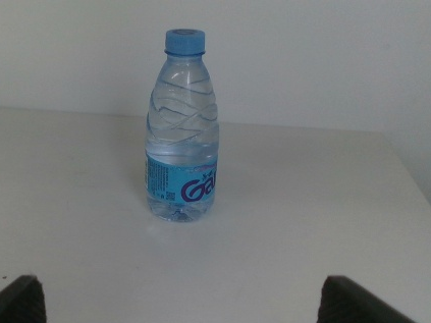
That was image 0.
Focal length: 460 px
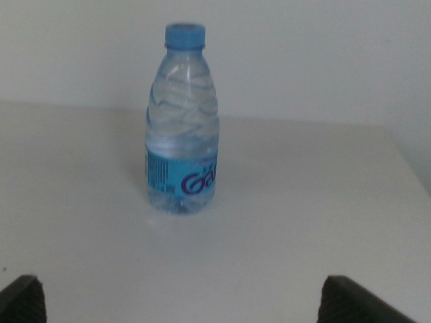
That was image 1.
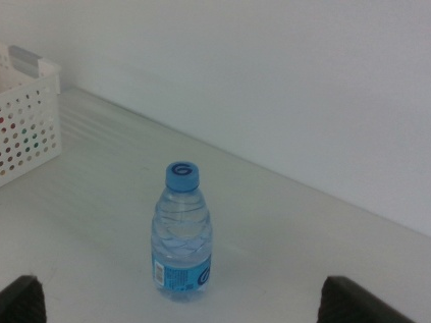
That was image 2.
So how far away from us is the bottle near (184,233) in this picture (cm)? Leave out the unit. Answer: 45.4
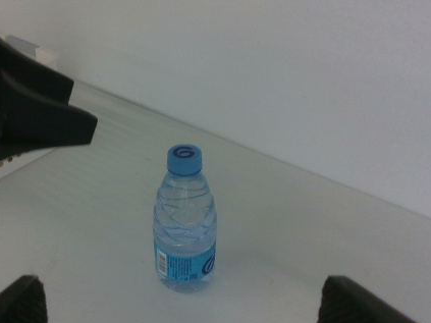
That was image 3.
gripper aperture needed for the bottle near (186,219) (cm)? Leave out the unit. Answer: 6.2
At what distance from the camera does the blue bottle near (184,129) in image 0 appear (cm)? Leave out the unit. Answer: 37.8
